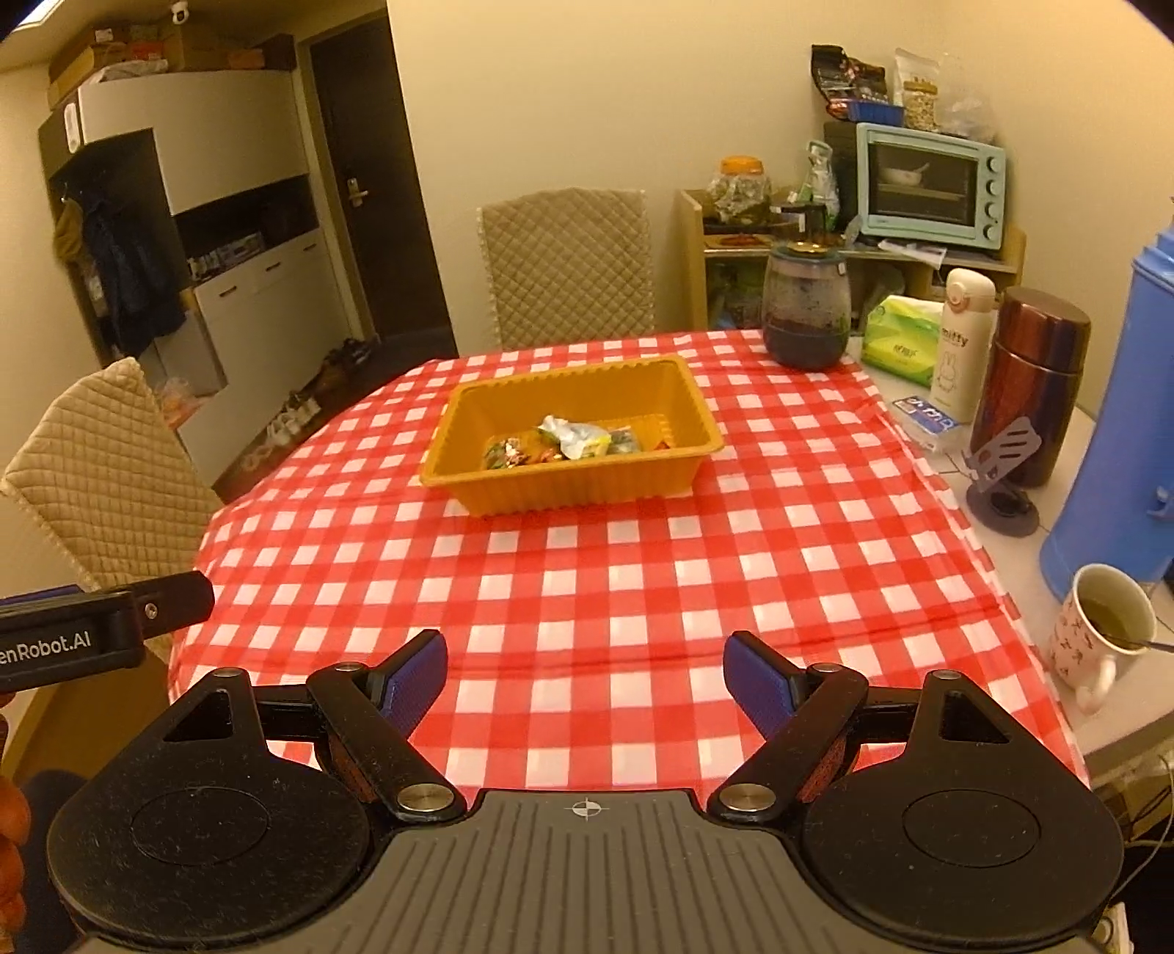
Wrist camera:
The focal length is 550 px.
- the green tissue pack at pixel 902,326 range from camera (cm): 65.0
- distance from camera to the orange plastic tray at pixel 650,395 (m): 0.640
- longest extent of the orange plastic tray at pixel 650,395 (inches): 10.9
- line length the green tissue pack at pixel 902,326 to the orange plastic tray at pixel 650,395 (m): 0.390
